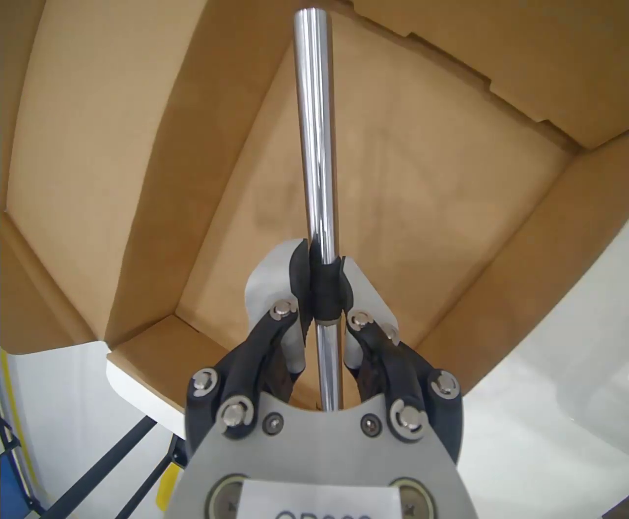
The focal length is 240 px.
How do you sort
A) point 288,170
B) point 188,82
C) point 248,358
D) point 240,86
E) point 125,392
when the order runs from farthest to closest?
point 125,392 > point 288,170 > point 240,86 > point 188,82 > point 248,358

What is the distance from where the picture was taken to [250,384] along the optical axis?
6.7 cm

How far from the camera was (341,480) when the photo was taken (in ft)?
0.16

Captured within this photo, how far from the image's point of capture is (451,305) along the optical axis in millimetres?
177

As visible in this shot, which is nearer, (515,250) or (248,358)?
(248,358)

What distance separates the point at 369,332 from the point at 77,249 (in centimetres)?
20.2

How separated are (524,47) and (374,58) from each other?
0.08 metres

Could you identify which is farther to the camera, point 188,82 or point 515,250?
point 515,250

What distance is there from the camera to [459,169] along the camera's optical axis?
0.15 m

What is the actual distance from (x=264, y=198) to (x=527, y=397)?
10.76 inches

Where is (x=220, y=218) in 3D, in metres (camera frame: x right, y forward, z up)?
(-0.072, 0.190, 0.034)

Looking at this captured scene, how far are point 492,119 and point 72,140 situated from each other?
279mm

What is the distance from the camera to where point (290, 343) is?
0.09m

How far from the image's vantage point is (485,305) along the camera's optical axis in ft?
0.48

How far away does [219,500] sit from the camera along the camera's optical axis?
4.7 cm

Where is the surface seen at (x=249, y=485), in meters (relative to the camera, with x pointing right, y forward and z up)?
(-0.013, 0.048, -0.049)

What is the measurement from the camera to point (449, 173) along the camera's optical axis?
6.16 inches

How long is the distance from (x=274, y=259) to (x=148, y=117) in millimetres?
102

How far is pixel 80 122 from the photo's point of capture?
141 mm

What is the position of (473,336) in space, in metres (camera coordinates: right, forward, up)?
(0.102, 0.142, -0.047)

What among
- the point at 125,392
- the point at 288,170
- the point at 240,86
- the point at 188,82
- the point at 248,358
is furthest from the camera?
the point at 125,392

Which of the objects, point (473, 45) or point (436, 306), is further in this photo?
point (436, 306)

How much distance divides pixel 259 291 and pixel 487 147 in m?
0.17
